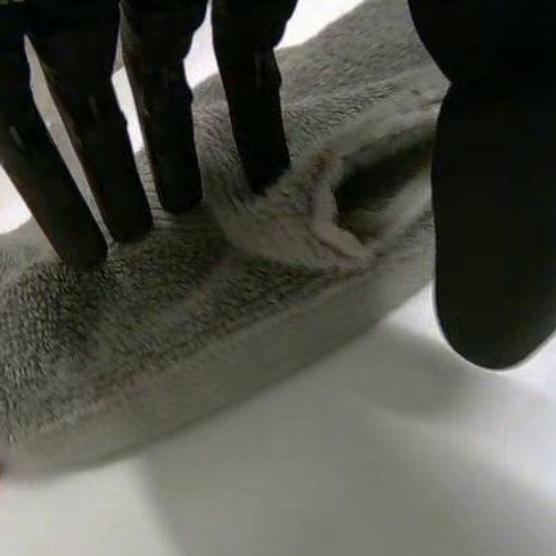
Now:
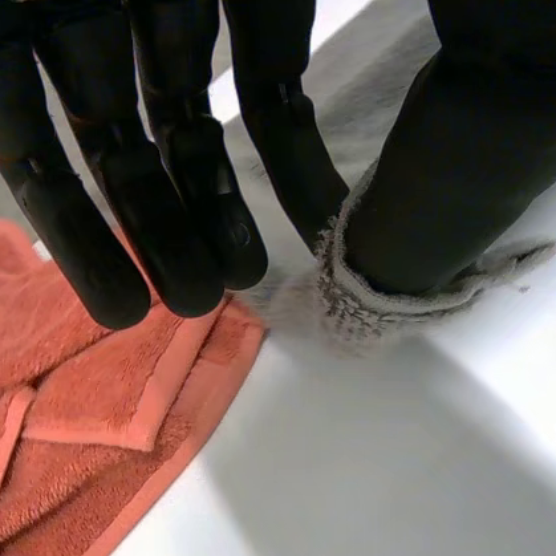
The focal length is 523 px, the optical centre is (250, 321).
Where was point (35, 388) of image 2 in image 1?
out of view
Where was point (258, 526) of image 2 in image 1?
out of view
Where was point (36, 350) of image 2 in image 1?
out of view
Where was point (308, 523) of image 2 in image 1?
out of view
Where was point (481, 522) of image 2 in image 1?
out of view
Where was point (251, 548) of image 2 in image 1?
out of view
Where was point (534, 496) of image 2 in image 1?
out of view
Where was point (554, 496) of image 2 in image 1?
out of view
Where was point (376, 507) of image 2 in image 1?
out of view
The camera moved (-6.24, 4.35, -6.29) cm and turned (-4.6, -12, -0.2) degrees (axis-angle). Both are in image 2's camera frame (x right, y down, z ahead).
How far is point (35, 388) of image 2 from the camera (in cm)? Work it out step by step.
Match in image 1: out of view, so can't triangulate
Depth by eye ≈ 28.0 cm
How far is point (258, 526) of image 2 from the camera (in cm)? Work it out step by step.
Match in image 1: out of view, so can't triangulate
Depth by eye ≈ 19.3 cm
